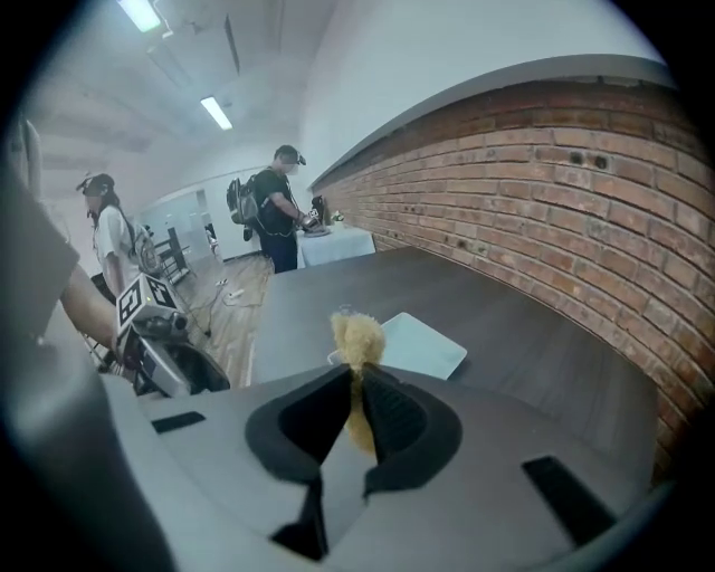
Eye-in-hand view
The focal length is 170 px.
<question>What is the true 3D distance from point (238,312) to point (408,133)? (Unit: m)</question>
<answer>2.29 meters</answer>
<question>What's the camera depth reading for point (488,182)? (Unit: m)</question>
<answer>0.46 meters</answer>
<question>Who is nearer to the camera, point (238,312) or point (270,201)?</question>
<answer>point (270,201)</answer>
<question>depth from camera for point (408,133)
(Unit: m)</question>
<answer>0.71 meters</answer>
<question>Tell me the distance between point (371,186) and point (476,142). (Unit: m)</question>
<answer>0.89 meters</answer>
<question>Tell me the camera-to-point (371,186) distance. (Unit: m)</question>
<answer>1.22 meters</answer>
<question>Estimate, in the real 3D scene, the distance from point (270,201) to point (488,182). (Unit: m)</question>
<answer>1.30 meters</answer>
